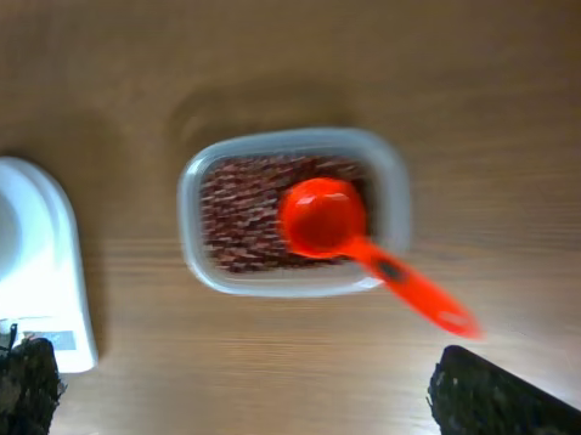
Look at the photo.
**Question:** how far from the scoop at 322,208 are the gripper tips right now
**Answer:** 0.219 m

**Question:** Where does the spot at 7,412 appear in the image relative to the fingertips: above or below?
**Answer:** below

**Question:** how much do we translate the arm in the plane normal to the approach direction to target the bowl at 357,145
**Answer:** 0.073 m right, then 0.004 m up

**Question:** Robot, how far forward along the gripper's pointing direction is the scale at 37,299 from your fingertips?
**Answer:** 0.249 m

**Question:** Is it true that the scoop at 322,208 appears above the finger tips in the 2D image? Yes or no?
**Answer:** yes

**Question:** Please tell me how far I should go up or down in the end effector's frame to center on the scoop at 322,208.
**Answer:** 0.048 m down

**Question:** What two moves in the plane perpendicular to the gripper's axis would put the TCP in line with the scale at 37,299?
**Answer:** 0.215 m left, then 0.165 m down

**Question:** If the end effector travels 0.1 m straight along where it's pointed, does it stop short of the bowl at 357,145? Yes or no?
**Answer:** yes

